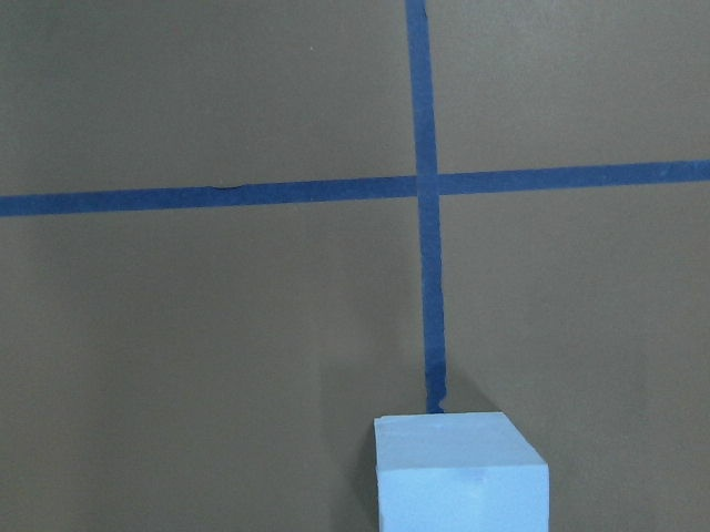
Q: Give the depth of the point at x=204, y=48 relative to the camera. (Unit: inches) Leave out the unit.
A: 9.4
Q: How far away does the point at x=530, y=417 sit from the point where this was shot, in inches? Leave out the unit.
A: 9.4
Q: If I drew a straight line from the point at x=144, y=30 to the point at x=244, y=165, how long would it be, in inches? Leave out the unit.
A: 3.1
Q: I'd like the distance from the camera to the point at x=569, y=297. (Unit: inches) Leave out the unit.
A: 9.4
